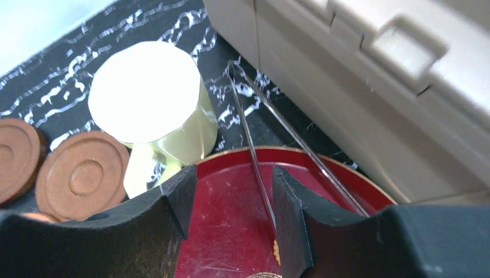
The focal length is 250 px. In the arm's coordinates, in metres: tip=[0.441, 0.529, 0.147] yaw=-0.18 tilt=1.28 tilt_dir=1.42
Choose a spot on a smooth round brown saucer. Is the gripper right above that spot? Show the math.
Smooth round brown saucer: pixel (22, 140)
Going straight down, the gripper lands at: (249, 203)
Offset right in the picture ≈ -0.268 m
Offset up in the picture ≈ 0.077 m
Picture right, in the arm's axes = (cos(yaw), sin(yaw)) = (cos(-0.18), sin(-0.18)) = (0.984, -0.179)
Picture up, in the arm's axes = (-sin(yaw), cos(yaw)) = (0.179, 0.984)
Move = offset right * picture right + offset up * picture up = -0.268 * (0.984, -0.179) + 0.077 * (0.179, 0.984) = (-0.250, 0.124) m
Goal = tip + move = (0.441, 0.529) + (-0.250, 0.124) = (0.191, 0.653) m
Distance to move = sqrt((-0.250)^2 + 0.124^2) = 0.279 m
Lined up (within 0.02 m)? 0.279 >= 0.02, so no
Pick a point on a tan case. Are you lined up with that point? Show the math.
Tan case: pixel (378, 63)
Going straight down, the gripper lands at: (249, 203)
Offset right in the picture ≈ 0.071 m
Offset up in the picture ≈ 0.028 m
Picture right, in the arm's axes = (cos(yaw), sin(yaw)) = (cos(-0.18), sin(-0.18)) = (0.984, -0.179)
Picture up, in the arm's axes = (-sin(yaw), cos(yaw)) = (0.179, 0.984)
Move = offset right * picture right + offset up * picture up = 0.071 * (0.984, -0.179) + 0.028 * (0.179, 0.984) = (0.075, 0.015) m
Goal = tip + move = (0.441, 0.529) + (0.075, 0.015) = (0.516, 0.544) m
Distance to move = sqrt(0.075^2 + 0.015^2) = 0.076 m
Lined up (within 0.02 m)? 0.076 >= 0.02, so no
